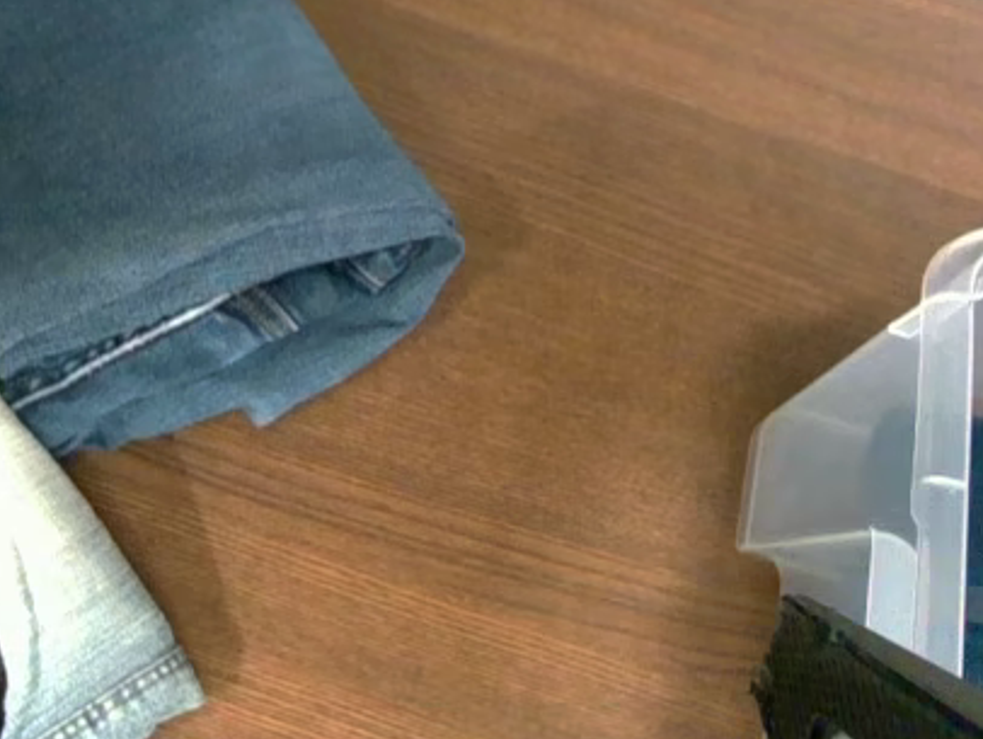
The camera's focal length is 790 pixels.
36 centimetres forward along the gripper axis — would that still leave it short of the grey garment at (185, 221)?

no

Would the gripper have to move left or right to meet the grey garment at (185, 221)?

left

